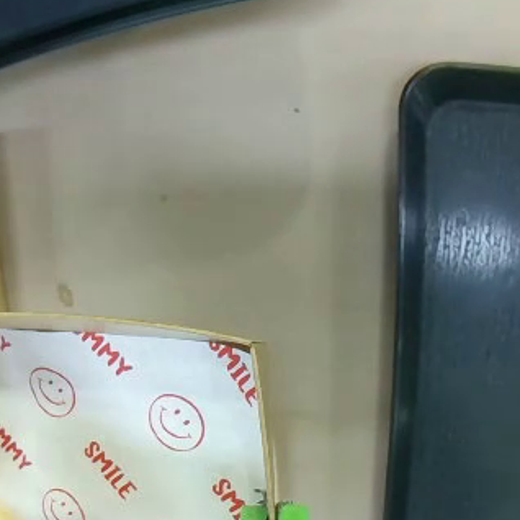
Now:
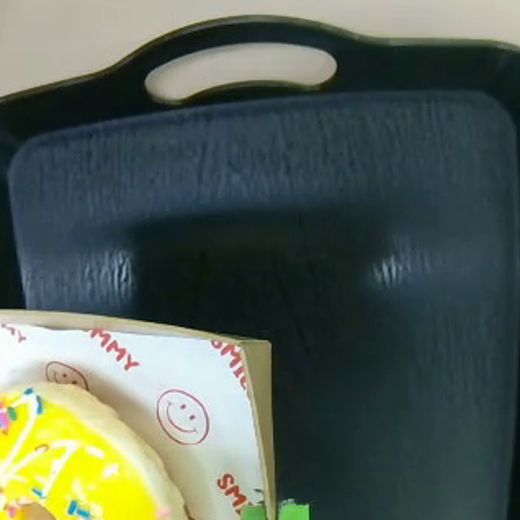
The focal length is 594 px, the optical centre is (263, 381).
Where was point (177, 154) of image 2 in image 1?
out of view
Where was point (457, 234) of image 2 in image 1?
out of view
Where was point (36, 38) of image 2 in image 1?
[456, 21]
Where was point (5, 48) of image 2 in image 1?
[426, 20]
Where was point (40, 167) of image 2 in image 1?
[457, 127]
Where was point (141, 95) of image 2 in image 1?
out of view
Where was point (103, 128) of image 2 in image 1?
[514, 110]
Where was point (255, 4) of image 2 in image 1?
out of view
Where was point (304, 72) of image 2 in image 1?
out of view
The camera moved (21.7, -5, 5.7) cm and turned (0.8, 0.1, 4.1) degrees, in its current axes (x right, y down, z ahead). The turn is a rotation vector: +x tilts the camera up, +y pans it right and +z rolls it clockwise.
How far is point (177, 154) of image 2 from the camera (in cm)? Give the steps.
In image 1: out of view, so can't triangulate
Depth ~ 26.1 cm
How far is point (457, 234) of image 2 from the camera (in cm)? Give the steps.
In image 1: out of view, so can't triangulate
Depth ~ 26.1 cm
